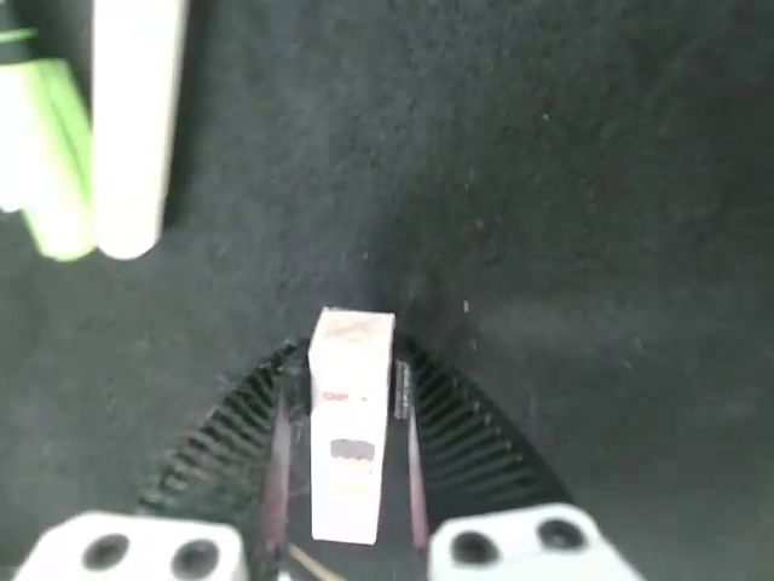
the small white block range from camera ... 13 cm.
